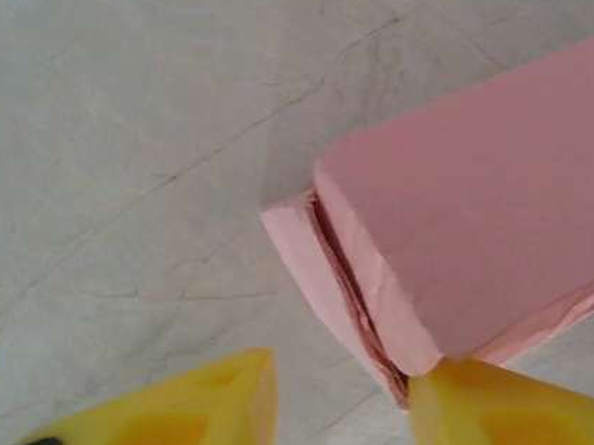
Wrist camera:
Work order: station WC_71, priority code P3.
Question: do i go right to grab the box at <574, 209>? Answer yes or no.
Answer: Yes

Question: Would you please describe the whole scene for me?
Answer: A pink cardboard box enters from the right and rests on a pale grey surface with thin, darker veins like marble. Two blurry yellow gripper fingers reach in from the bottom edge, one of them right by the box's lower corner.

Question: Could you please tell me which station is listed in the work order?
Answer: WC_71

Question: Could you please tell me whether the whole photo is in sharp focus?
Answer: No, the image is rather soft, and the parts nearest the camera along the bottom edge are especially blurry.

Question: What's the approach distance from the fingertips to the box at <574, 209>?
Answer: Looking down the gripper's axis, the fingertips are behind the box at <574, 209> by 17 mm.

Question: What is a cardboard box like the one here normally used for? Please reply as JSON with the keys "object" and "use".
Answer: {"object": "cardboard box", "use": "holding, storing or packaging items"}

